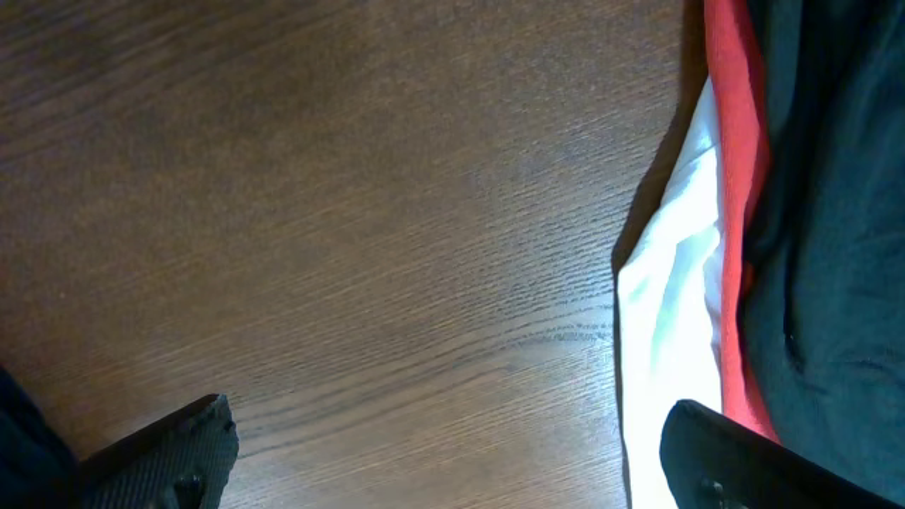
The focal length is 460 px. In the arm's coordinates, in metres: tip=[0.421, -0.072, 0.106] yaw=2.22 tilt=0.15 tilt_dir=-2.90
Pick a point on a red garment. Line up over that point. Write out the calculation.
Red garment: at (733, 51)
Going straight down, the gripper lands at: (434, 253)
Offset right in the picture: about 0.113 m
Offset up in the picture: about 0.085 m
Picture right, in the arm's axes = (cos(yaw), sin(yaw)) = (cos(2.22), sin(2.22)) = (-0.605, 0.797)
Picture up, in the arm's axes = (-sin(yaw), cos(yaw)) = (-0.797, -0.605)
Move = offset right * picture right + offset up * picture up = 0.113 * (-0.605, 0.797) + 0.085 * (-0.797, -0.605) = (-0.136, 0.039) m
Target = tip + move = (0.421, -0.072) + (-0.136, 0.039) = (0.285, -0.033) m
Distance to move = sqrt((-0.136)^2 + 0.039^2) = 0.141 m
Lined up before the move (within 0.02 m)? 0.141 >= 0.02, so no
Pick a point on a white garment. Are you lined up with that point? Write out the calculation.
White garment: at (670, 275)
Going straight down, the gripper lands at: (434, 253)
Offset right in the picture: about 0.109 m
Offset up in the picture: about -0.010 m
Picture right, in the arm's axes = (cos(yaw), sin(yaw)) = (cos(2.22), sin(2.22)) = (-0.605, 0.797)
Picture up, in the arm's axes = (-sin(yaw), cos(yaw)) = (-0.797, -0.605)
Move = offset right * picture right + offset up * picture up = 0.109 * (-0.605, 0.797) + (-0.010) * (-0.797, -0.605) = (-0.058, 0.093) m
Target = tip + move = (0.421, -0.072) + (-0.058, 0.093) = (0.363, 0.021) m
Distance to move = sqrt((-0.058)^2 + 0.093^2) = 0.110 m
Lined up (within 0.02 m)? 0.110 >= 0.02, so no
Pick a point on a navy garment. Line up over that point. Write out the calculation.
Navy garment: at (822, 323)
Going straight down, the gripper lands at: (434, 253)
Offset right in the picture: about 0.165 m
Offset up in the picture: about -0.024 m
Picture right, in the arm's axes = (cos(yaw), sin(yaw)) = (cos(2.22), sin(2.22)) = (-0.605, 0.797)
Picture up, in the arm's axes = (-sin(yaw), cos(yaw)) = (-0.797, -0.605)
Move = offset right * picture right + offset up * picture up = 0.165 * (-0.605, 0.797) + (-0.024) * (-0.797, -0.605) = (-0.081, 0.146) m
Target = tip + move = (0.421, -0.072) + (-0.081, 0.146) = (0.340, 0.074) m
Distance to move = sqrt((-0.081)^2 + 0.146^2) = 0.167 m
Lined up before the move (within 0.02 m)? 0.167 >= 0.02, so no
